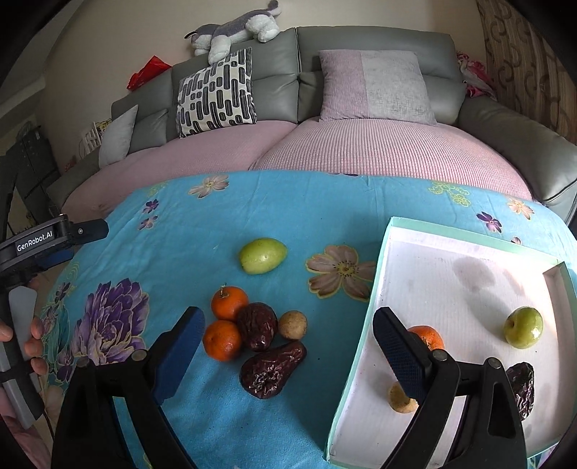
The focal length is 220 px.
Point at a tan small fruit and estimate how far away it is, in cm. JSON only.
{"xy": [292, 324], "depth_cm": 16.4}
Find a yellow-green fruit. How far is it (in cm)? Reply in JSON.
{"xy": [263, 255], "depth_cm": 22.0}
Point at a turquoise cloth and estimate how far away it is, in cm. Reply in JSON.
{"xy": [317, 216], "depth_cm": 28.7}
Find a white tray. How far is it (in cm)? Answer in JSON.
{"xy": [382, 260], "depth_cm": 18.2}
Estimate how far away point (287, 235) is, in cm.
27.0
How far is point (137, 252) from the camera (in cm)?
29.5
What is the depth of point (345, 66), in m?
0.568
